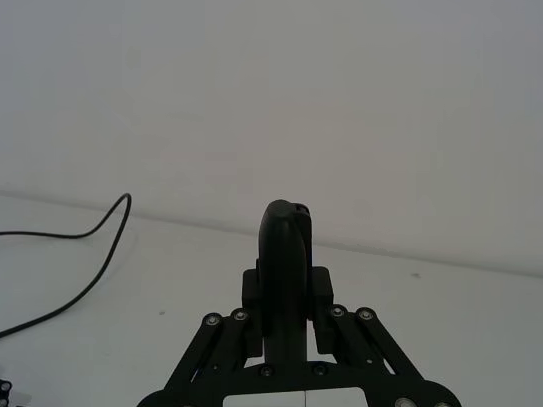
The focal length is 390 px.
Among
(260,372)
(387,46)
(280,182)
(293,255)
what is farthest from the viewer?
(280,182)

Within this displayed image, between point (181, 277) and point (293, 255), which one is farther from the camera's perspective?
point (181, 277)

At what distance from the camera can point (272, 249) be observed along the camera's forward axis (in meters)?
0.146

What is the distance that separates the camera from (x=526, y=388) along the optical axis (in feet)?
1.092

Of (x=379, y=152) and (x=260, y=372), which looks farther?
(x=379, y=152)

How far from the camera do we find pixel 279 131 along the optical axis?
1.496ft

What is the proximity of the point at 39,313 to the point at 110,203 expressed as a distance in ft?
0.688

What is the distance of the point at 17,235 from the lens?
465mm

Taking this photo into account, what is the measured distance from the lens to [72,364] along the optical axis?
322 mm

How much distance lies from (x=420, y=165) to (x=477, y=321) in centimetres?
17.2

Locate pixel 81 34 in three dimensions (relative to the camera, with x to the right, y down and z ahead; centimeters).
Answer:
(-21.7, -19.3, 44.3)

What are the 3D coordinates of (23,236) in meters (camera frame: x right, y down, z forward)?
(-0.296, 0.039, 0.464)

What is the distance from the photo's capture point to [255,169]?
48.8cm

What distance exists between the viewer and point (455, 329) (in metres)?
0.380

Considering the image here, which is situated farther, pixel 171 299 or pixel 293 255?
pixel 171 299

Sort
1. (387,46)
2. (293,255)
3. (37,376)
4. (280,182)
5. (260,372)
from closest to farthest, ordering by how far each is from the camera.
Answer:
(260,372)
(293,255)
(37,376)
(387,46)
(280,182)

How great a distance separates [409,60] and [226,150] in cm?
22.9

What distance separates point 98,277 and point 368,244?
12.54 inches

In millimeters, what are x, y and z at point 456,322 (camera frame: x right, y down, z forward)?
(183, 118, 388)

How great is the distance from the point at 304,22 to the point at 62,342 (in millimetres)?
374

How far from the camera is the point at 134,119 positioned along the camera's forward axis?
0.484m

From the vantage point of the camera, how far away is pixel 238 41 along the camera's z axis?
16.27 inches

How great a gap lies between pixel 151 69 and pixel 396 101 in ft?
0.909
